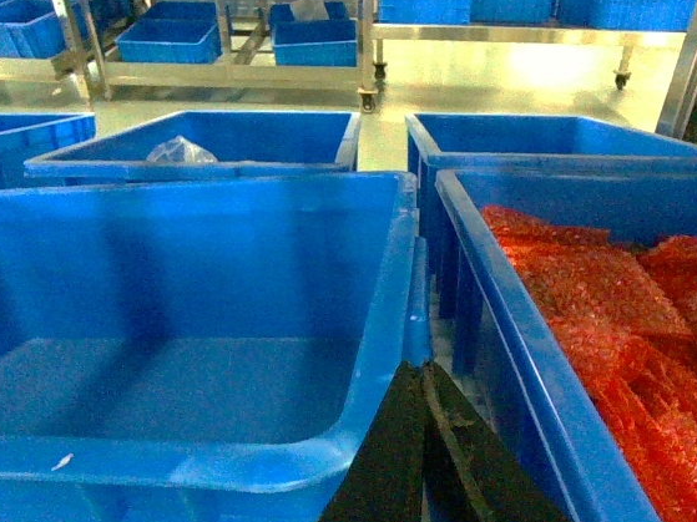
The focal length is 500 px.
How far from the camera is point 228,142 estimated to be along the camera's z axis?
3.259 feet

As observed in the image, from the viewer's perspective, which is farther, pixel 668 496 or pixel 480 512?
pixel 668 496

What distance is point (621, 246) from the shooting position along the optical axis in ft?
1.700

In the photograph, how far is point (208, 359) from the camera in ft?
1.563

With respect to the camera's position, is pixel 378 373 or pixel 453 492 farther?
pixel 378 373

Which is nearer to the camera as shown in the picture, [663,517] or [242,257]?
[663,517]

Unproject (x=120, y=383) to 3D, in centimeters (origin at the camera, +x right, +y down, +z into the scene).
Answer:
(-20.4, 11.0, 45.5)

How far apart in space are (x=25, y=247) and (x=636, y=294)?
1.787 ft

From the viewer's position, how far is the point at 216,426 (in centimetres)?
40.3

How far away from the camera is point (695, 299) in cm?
40.4

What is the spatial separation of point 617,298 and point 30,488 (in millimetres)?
403

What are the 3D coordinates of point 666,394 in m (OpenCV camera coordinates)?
(0.194, 0.082, 0.294)

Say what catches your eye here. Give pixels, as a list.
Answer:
- clear plastic bag (180, 151)

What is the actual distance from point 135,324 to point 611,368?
16.69 inches

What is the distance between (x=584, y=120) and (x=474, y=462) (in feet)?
3.365

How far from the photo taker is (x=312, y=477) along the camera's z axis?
0.124 m

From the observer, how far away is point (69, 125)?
940mm

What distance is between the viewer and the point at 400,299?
0.215 metres
